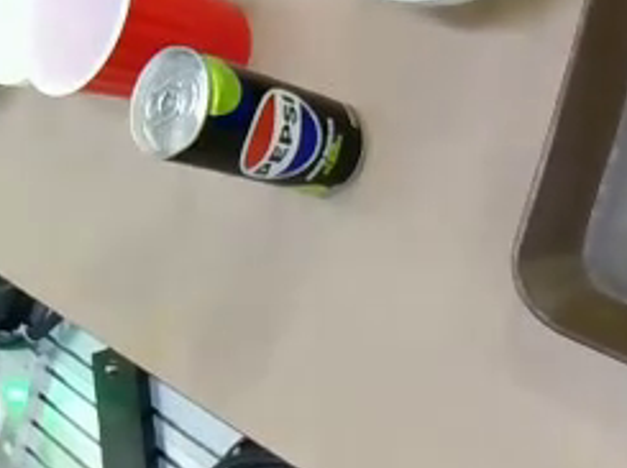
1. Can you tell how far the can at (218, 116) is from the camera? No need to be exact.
I'd estimate 39cm.
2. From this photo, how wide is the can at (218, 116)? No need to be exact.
5cm
